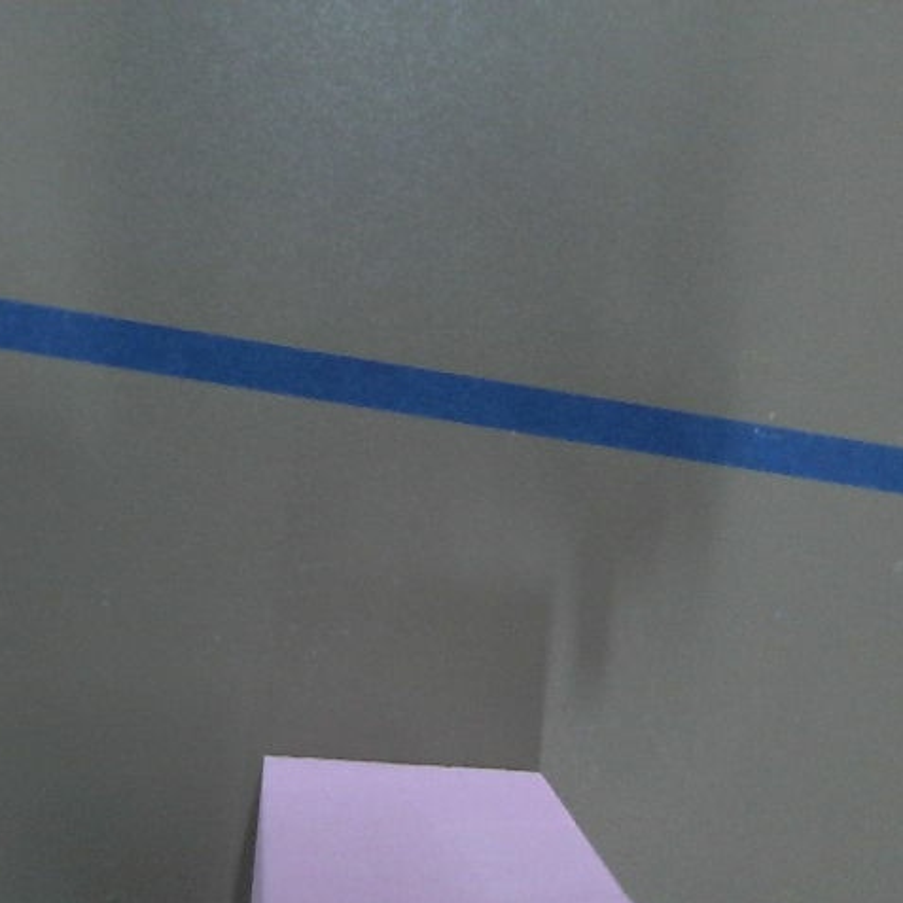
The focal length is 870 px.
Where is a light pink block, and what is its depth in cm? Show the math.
Position in the image: (356, 833)
Edges: (258, 832), (582, 832)
Size in pixels = 582 - 258 = 324 px
Real size ≈ 6.1 cm
Depth = focal length × real size / size in pixels = 870 × 6.1 / 324 = 16.4 cm
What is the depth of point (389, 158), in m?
0.179
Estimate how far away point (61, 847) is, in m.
0.186
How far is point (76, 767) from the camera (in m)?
0.185
